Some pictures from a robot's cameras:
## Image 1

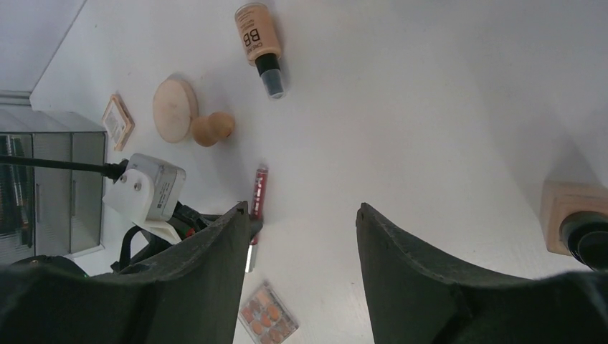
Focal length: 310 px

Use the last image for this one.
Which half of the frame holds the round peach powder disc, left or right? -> left
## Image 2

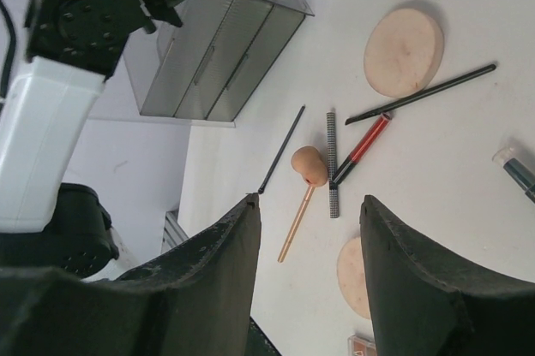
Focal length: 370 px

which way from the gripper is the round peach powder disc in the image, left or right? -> right
